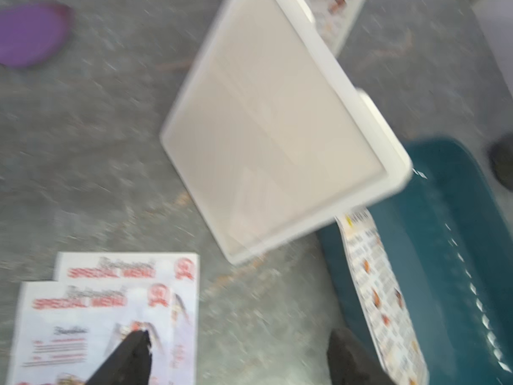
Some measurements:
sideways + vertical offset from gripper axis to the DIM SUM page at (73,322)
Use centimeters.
left: 15.5 cm / down: 14.8 cm

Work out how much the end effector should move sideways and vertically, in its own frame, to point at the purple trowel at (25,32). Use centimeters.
left: 24.6 cm / up: 8.6 cm

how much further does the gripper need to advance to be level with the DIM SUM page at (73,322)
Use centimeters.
12.9 cm

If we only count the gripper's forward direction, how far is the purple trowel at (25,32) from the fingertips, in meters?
0.315 m

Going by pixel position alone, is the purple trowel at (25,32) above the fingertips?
yes

